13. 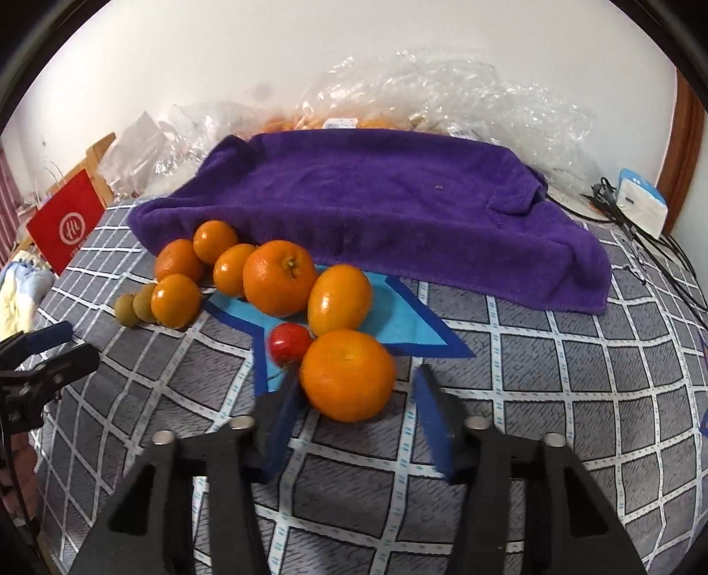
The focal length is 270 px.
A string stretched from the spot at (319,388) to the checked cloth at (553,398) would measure 4.6 inches.
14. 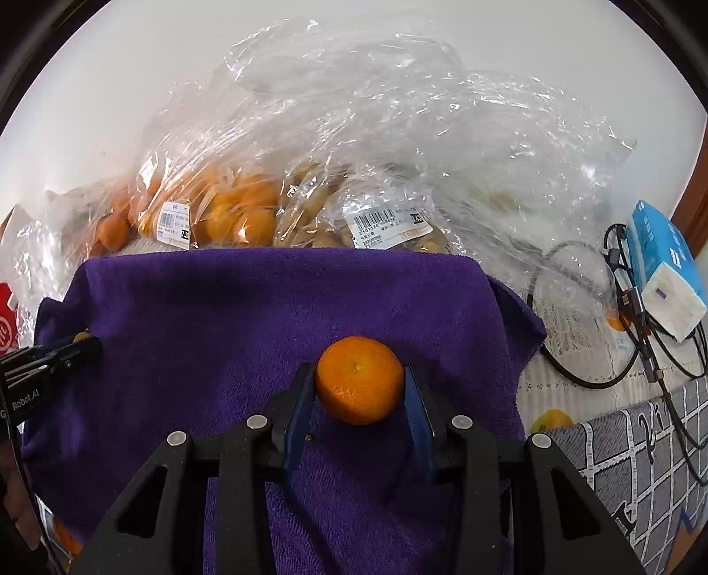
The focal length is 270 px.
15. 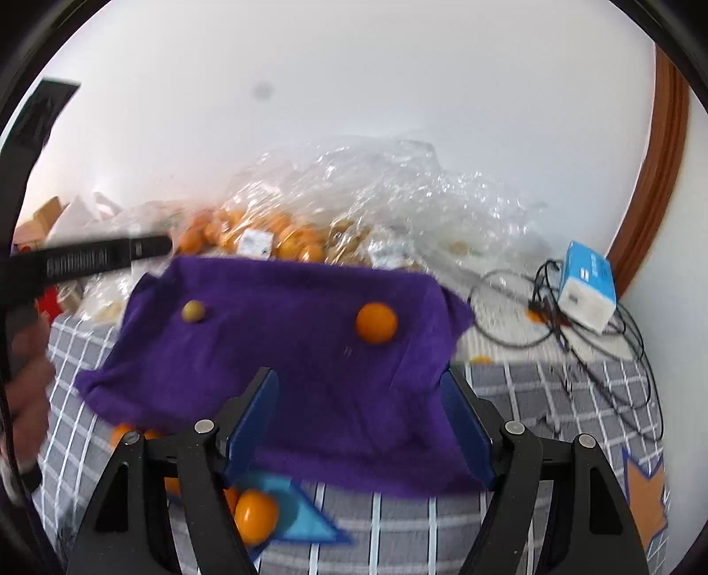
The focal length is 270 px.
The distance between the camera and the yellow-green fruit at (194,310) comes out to 10.2 inches.
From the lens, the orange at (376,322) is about 9.8 inches away.
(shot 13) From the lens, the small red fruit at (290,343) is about 4.8 inches away.
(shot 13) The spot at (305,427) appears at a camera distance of 4.3 inches.
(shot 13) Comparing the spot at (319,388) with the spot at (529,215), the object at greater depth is the spot at (529,215).
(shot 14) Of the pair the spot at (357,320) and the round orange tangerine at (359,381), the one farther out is the spot at (357,320).
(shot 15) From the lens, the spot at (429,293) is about 10.9 inches away.
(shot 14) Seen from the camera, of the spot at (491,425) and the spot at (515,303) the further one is the spot at (515,303).
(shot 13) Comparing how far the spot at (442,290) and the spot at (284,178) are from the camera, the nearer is the spot at (442,290).
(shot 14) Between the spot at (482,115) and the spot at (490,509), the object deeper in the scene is the spot at (482,115).
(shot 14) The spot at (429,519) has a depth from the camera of 3.5 inches.
